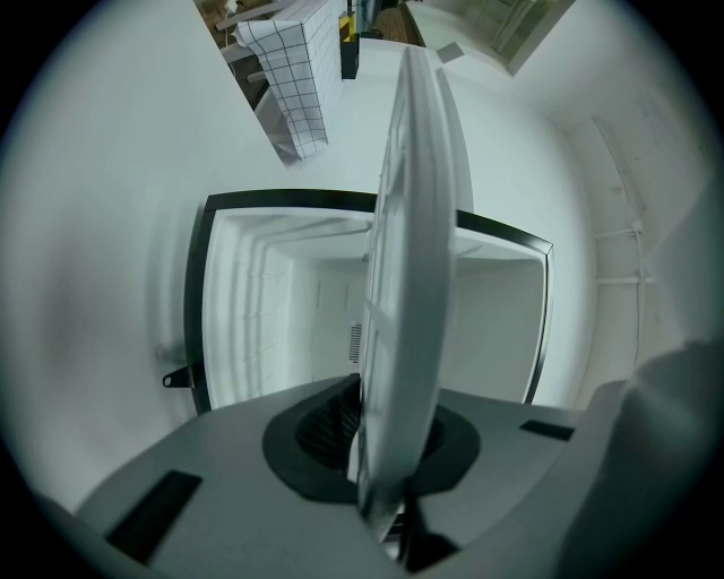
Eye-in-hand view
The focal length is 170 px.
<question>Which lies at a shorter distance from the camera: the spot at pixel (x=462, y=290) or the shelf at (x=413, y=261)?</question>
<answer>shelf at (x=413, y=261)</answer>
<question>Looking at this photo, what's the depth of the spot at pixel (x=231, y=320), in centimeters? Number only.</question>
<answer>18.5</answer>
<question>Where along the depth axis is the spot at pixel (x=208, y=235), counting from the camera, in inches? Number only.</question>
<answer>5.4</answer>
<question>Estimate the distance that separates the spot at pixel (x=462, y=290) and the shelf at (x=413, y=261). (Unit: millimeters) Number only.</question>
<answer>359</answer>
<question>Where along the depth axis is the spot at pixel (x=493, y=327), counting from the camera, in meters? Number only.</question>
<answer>0.249</answer>
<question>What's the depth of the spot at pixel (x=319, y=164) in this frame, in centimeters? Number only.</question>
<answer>66.1</answer>
